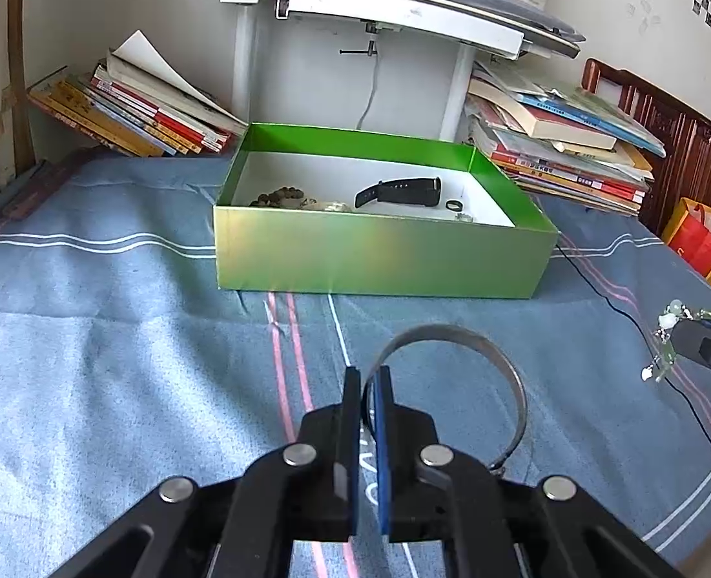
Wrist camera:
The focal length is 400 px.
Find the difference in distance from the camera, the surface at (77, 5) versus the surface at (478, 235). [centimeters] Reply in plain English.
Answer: By about 10.0 centimetres.
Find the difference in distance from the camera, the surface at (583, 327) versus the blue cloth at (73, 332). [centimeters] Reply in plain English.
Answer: By about 8.9 centimetres.
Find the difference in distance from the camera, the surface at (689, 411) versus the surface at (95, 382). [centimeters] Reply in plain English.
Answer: By about 3.9 centimetres.
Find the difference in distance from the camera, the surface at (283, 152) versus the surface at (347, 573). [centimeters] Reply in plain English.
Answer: By about 27.6 centimetres.
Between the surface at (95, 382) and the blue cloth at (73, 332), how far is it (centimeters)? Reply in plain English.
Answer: Close to 5.4 centimetres.
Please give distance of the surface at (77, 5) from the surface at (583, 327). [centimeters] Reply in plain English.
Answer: It comes to 81.8 centimetres.
